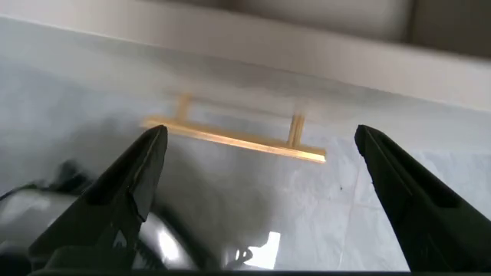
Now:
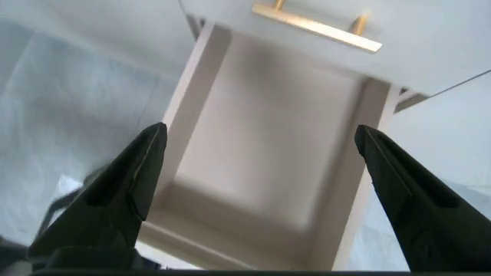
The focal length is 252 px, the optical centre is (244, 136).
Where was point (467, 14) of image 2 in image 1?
out of view
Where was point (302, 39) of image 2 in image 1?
out of view
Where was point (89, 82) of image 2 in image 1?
out of view
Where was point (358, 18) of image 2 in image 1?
out of view
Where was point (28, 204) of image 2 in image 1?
out of view
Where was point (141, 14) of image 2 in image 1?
out of view
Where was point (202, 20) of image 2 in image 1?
out of view
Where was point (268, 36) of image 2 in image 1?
out of view
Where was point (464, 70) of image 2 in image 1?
out of view
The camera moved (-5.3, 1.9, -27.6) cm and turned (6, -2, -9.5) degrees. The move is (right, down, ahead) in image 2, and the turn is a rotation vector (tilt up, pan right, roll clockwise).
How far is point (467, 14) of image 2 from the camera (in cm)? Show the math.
Match in image 1: out of view, so can't triangulate
Depth ~ 23.0 cm
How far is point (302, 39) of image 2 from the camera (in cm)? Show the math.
Match in image 1: out of view, so can't triangulate
Depth ~ 36.0 cm
